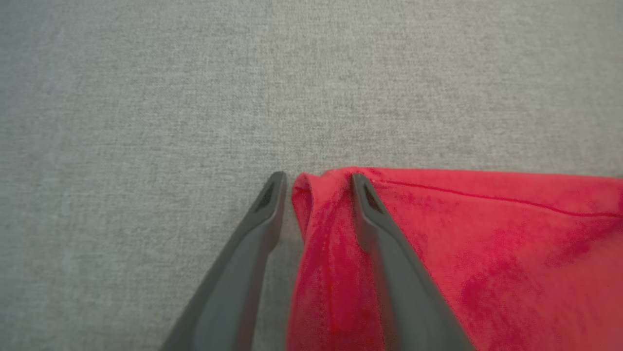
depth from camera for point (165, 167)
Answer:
Maybe 10.0 cm.
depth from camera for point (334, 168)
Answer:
Maybe 10.1 cm.
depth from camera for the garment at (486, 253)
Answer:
Maybe 9.2 cm.
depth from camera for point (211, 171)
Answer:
Maybe 10.0 cm.
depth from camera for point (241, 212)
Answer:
Maybe 9.5 cm.
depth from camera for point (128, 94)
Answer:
Maybe 11.1 cm.
